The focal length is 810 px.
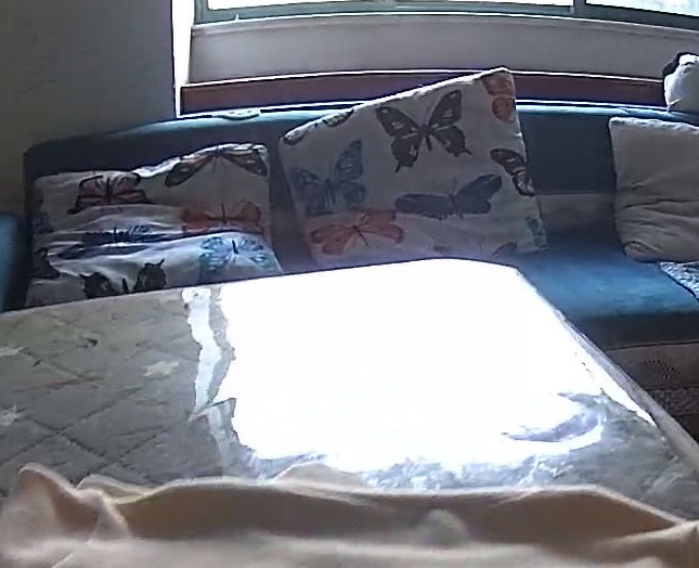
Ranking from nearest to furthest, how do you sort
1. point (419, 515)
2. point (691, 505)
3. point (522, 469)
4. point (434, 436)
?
point (419, 515), point (691, 505), point (522, 469), point (434, 436)

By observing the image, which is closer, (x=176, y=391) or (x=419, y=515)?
(x=419, y=515)

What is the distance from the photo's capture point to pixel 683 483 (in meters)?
0.309

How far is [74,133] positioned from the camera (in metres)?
2.130

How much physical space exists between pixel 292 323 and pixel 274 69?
2.320 m

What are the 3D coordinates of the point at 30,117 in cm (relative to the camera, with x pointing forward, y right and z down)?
(210.3, -88.5, -50.1)

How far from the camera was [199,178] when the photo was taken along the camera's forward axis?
1.965m

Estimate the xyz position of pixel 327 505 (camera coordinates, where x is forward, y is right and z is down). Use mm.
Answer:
(265, -8, 74)

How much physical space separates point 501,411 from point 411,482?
82 mm

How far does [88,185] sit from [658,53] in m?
2.055

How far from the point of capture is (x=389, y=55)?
2.739 meters

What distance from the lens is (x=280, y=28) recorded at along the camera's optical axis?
8.837ft

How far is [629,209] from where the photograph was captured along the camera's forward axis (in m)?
2.056

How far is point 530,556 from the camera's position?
0.782ft

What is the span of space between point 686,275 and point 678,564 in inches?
66.93

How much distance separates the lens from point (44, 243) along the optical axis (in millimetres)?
1885

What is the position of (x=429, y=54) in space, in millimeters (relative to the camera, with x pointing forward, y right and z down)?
(2747, 252, -812)

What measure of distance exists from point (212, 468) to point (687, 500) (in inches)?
8.06

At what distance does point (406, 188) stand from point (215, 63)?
107.5 centimetres

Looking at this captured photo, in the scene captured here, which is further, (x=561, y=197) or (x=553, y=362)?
(x=561, y=197)

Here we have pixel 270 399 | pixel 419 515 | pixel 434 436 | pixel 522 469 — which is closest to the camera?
pixel 419 515

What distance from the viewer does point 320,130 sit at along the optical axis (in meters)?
1.998

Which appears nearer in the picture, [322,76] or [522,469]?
[522,469]
